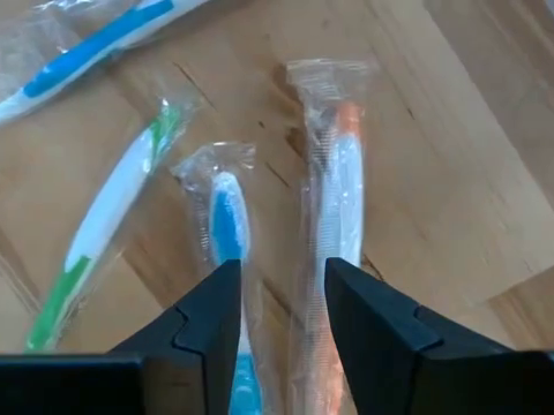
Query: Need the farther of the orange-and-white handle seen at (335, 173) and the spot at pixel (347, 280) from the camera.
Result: orange-and-white handle seen at (335, 173)
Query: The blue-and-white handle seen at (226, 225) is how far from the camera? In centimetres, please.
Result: 12.6
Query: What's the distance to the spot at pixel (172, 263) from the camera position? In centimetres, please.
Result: 13.7
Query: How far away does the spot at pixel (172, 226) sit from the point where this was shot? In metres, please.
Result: 0.134
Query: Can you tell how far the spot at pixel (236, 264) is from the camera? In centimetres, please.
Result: 10.0
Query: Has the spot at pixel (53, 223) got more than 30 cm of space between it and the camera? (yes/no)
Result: No.
